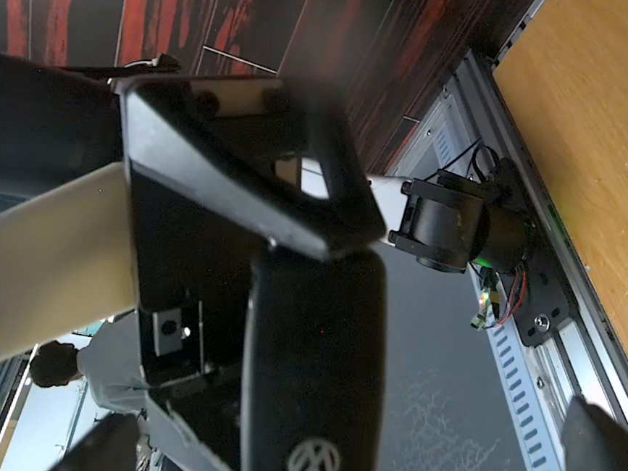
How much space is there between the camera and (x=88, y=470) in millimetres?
92

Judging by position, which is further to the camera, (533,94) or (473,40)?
(473,40)

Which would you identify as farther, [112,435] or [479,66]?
[479,66]

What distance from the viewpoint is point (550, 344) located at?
1.553 feet

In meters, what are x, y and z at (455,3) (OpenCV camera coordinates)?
(0.201, -0.306, 0.640)

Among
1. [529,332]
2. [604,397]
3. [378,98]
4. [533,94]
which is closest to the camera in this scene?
[604,397]

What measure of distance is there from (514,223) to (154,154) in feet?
1.469

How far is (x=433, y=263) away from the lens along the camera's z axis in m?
0.485

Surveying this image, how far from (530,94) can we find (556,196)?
5.28 inches

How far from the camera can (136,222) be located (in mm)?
150

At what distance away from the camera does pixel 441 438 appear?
0.607 m

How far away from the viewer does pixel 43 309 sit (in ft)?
0.479

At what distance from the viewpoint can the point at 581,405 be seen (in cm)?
9.3

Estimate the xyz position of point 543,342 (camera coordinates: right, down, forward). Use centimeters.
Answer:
(22.4, 9.3, 47.9)

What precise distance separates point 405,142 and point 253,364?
0.757 metres

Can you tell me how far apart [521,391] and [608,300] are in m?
0.127

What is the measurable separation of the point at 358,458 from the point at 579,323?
40.8 centimetres

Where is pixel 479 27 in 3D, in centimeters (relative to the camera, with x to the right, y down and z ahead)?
(24.4, -28.6, 66.8)

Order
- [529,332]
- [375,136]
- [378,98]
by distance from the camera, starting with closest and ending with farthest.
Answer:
[529,332] < [378,98] < [375,136]

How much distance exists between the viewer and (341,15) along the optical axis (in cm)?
65.0

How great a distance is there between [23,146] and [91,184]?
0.049 metres

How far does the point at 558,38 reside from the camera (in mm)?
529

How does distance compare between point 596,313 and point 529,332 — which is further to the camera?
point 529,332
